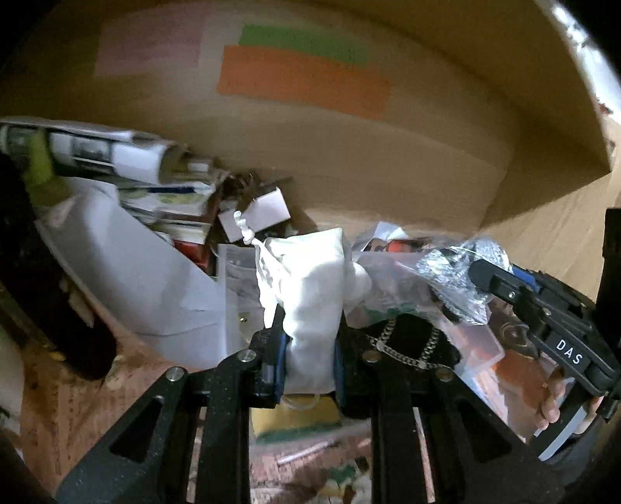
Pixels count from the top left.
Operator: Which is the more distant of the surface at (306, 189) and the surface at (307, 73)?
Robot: The surface at (306, 189).
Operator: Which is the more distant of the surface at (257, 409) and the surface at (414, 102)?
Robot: The surface at (414, 102).
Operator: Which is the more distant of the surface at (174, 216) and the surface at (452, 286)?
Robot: The surface at (174, 216).
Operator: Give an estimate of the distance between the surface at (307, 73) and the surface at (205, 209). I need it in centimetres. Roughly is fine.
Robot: 19 centimetres.
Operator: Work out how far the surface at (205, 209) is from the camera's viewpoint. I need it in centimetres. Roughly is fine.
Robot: 19 centimetres.
